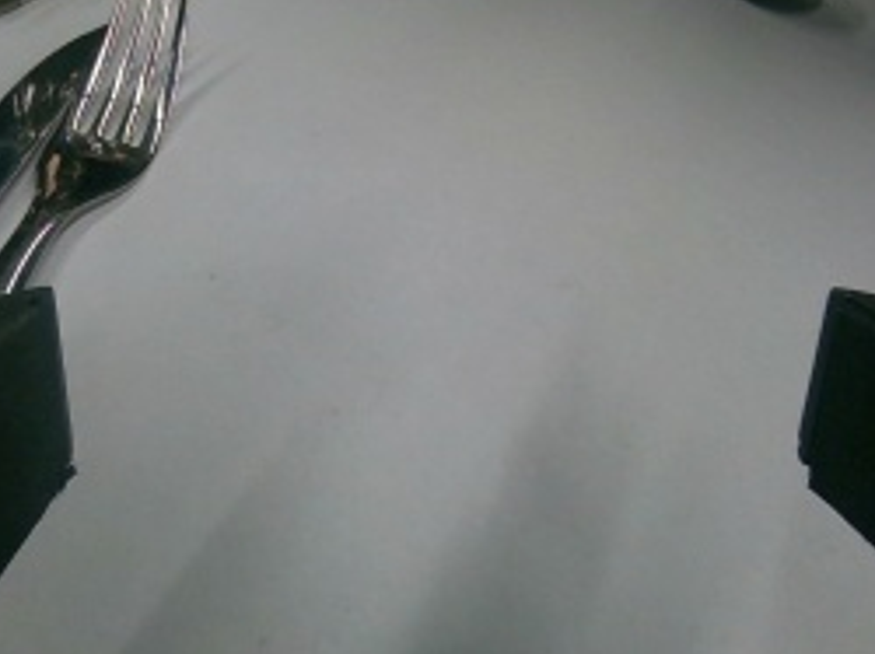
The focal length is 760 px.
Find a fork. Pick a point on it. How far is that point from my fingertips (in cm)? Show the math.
Where the fingertips would meet: at (428, 312), depth ≈ 11.4 cm
Fork: at (99, 155), depth ≈ 17.7 cm
Forward = object depth - fingertip depth = 17.7 - 11.4 = 6.3 cm
Right of the fingertips ≈ -7.1 cm
Down from the fingertips ≈ -3.2 cm
Straight-line distance = √(forward² + right² + down²) = √(6.3² + (-7.1)² + (-3.2)²) = 10.0 cm
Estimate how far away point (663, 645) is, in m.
0.127
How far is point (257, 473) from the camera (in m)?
0.136
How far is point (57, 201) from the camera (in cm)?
16.5
